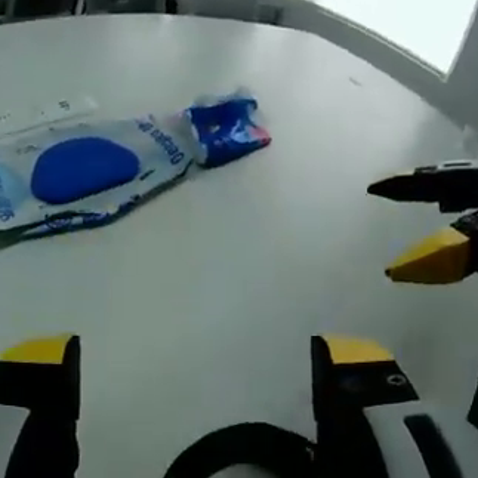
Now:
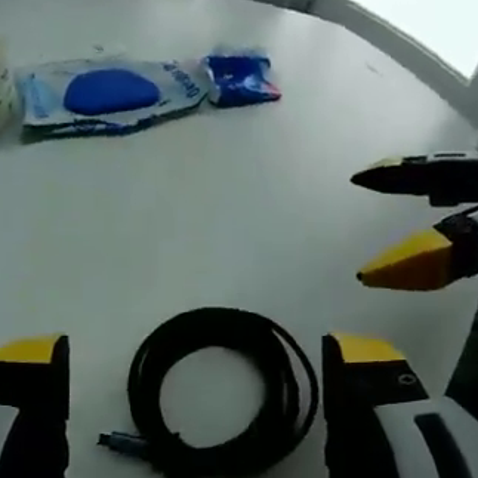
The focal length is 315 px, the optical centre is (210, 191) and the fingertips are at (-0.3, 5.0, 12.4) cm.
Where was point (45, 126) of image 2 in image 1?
[13, 229]
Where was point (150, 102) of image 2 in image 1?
[129, 177]
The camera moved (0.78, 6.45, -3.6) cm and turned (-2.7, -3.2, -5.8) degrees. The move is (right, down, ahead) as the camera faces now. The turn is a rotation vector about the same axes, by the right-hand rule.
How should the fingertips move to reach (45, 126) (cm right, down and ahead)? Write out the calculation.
Match in image 1: (13, 229)
Lens distortion: too large to triangulate
Depth by eye: about 26.8 cm
Right of the camera: about -15.9 cm
Down from the camera: about -6.2 cm
From the fingertips = (right, down, depth) - fingertips = (-15.9, -6.2, 26.8) - (-0.3, 5.0, 12.4) = (-15.6, -11.2, 14.4) cm
Between the fingers? no
